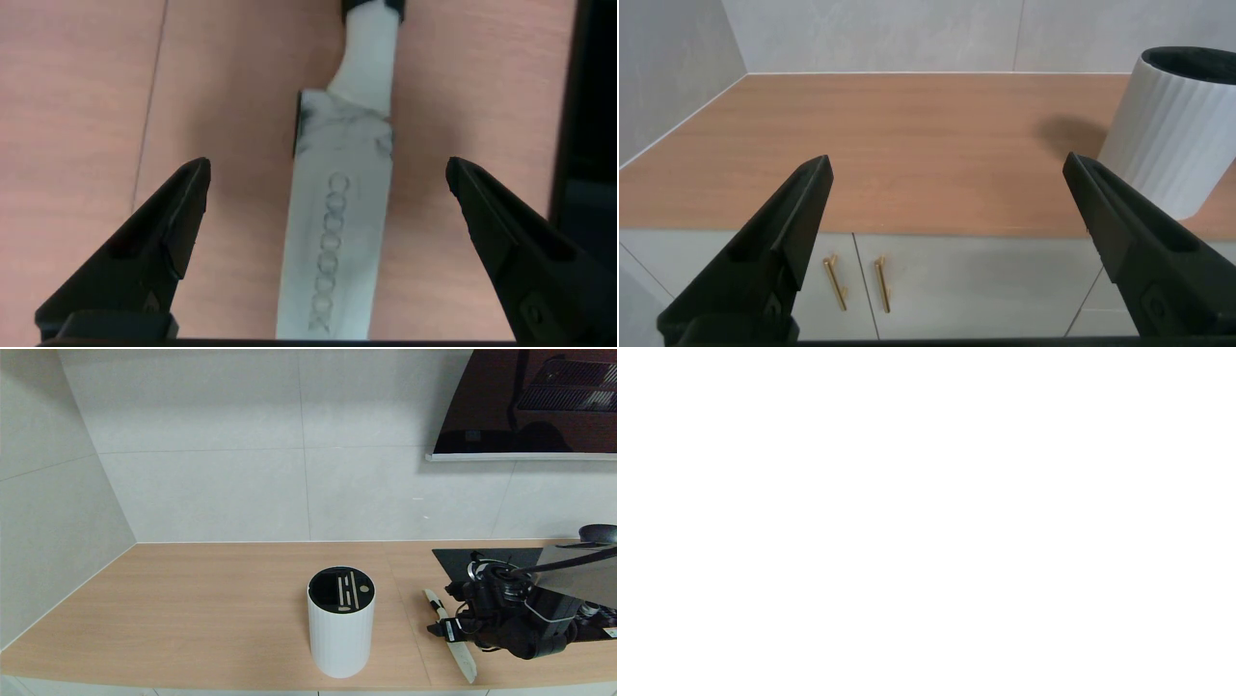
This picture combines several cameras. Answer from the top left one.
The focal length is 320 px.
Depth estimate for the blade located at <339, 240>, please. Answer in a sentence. The range from the camera to the blade located at <339, 240> is 13.6 cm.
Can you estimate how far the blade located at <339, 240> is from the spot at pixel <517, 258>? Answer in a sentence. distance from the spot at pixel <517, 258> to the blade located at <339, 240> is roughly 6.8 cm
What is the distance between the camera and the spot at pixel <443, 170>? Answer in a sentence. Relative to the camera, the spot at pixel <443, 170> sits at a depth of 14.9 cm.
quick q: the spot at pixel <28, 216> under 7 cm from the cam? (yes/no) No.
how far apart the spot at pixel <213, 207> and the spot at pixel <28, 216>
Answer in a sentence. The Euclidean distance from the spot at pixel <213, 207> to the spot at pixel <28, 216> measures 9.1 cm.
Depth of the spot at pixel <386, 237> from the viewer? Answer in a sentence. The camera depth at the spot at pixel <386, 237> is 14.8 cm.
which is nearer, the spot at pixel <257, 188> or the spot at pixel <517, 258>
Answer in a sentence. Between the spot at pixel <257, 188> and the spot at pixel <517, 258>, the one more in the foreground is the spot at pixel <517, 258>.
